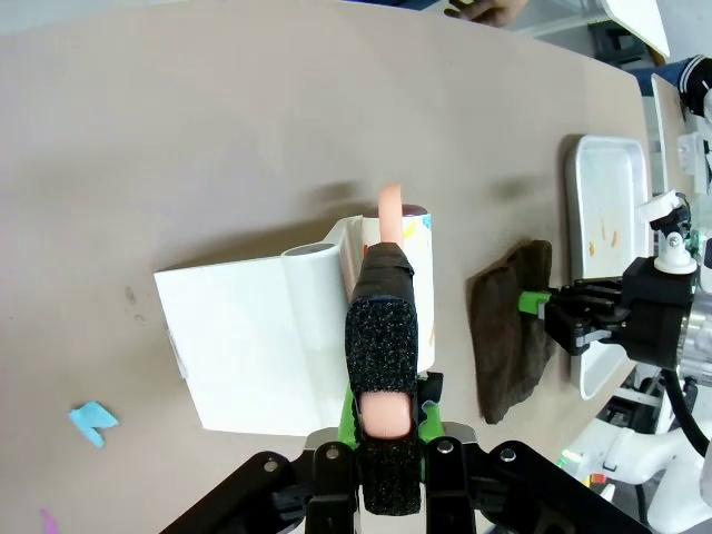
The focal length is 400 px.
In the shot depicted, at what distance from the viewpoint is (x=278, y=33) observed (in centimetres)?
22.9

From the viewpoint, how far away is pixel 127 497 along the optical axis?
20.6 centimetres

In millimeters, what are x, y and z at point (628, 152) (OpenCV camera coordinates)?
(454, -201, 547)

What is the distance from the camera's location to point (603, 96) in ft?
1.636

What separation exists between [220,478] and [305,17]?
0.322 metres

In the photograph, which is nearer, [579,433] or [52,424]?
[52,424]

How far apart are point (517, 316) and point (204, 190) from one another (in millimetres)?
313

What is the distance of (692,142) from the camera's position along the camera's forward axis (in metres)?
1.446

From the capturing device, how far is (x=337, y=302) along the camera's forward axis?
175mm

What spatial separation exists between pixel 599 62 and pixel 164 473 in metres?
0.740

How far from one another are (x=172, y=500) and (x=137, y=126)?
0.780 ft

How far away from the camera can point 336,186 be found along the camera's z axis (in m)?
0.268

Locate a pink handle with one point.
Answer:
(388, 213)

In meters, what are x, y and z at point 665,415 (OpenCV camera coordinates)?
(1.656, 0.761, 1.609)

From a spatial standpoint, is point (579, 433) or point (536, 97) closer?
point (536, 97)

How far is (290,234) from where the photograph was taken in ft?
0.830

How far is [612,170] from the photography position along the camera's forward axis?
518 millimetres

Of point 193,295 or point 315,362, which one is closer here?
point 315,362
